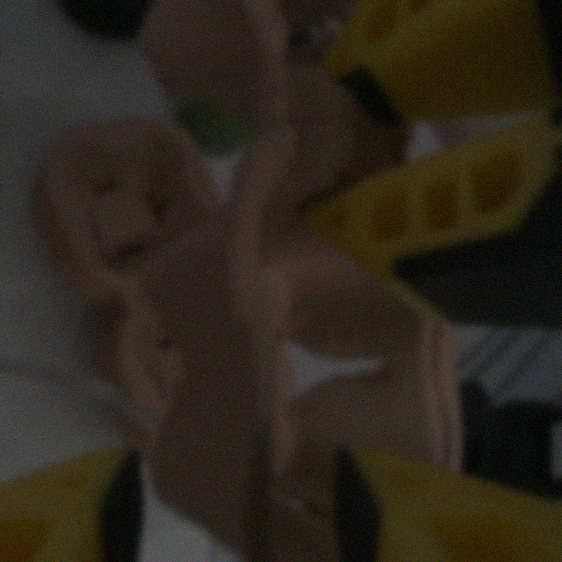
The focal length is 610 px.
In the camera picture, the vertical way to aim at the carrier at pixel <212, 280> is up.
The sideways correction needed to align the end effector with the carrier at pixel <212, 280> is 0.2 inches to the left.
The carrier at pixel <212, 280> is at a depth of 4.2 inches.
